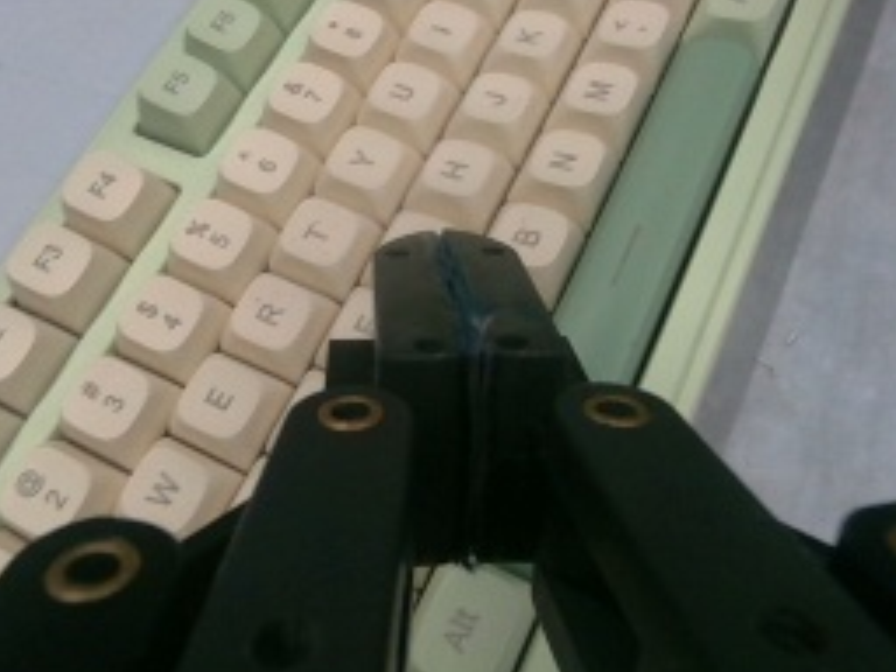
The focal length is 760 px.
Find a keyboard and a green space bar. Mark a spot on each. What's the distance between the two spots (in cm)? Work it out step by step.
Keyboard: at (537, 85), depth ≈ 15.9 cm
Green space bar: at (614, 306), depth ≈ 13.5 cm
Difference across the image ≈ 4.9 cm
Depth difference = 15.9 − 13.5 = 2.4 cm
Straight-line distance = √(difference across the image² + depth difference²) = √(4.9² + 2.4²) = 5.5 cm
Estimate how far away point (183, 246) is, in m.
0.149
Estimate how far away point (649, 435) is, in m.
0.074
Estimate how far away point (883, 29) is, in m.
0.185
